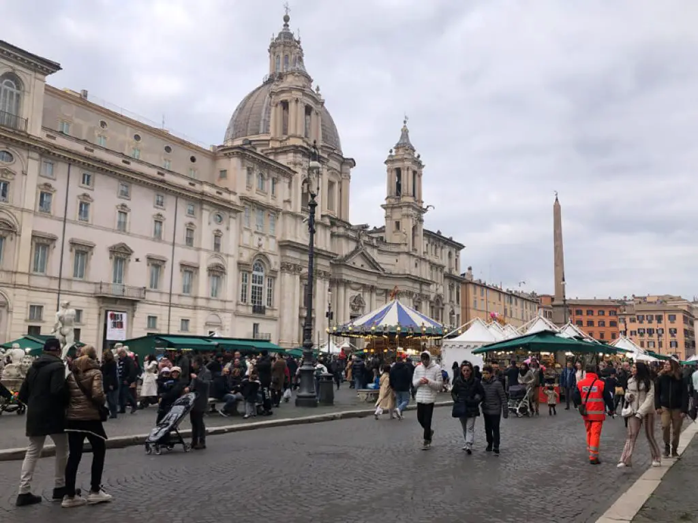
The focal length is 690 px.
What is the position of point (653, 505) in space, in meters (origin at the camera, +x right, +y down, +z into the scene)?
(3.36, 2.70, 7.57)

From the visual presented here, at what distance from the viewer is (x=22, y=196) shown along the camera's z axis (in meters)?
36.0

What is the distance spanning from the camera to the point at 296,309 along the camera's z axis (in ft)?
189

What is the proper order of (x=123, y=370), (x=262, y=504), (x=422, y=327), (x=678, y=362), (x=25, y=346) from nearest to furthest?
1. (x=262, y=504)
2. (x=678, y=362)
3. (x=123, y=370)
4. (x=25, y=346)
5. (x=422, y=327)

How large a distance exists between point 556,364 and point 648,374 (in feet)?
70.1

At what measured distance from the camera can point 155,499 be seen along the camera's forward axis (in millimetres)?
7730

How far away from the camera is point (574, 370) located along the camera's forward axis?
22.7 metres

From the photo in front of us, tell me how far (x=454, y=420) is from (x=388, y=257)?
61.4 meters

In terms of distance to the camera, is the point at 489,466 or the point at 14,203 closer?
the point at 489,466

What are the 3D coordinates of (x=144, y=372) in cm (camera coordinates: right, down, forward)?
(-586, 320, 1970)

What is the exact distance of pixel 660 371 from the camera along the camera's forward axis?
11.4 m

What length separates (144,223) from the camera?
43344 mm

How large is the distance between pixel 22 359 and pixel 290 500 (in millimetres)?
14179

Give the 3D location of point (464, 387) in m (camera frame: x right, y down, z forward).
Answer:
(1.97, 2.15, 11.73)

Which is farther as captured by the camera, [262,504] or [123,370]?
[123,370]

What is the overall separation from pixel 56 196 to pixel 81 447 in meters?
33.8

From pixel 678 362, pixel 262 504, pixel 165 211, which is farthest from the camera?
pixel 165 211

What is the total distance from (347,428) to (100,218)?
95.9ft

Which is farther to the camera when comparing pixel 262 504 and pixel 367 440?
pixel 367 440

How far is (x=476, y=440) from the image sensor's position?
43.9ft

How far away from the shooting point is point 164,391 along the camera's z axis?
1298 centimetres

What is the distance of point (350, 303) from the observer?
69.5m

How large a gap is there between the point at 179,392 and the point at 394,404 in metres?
8.45
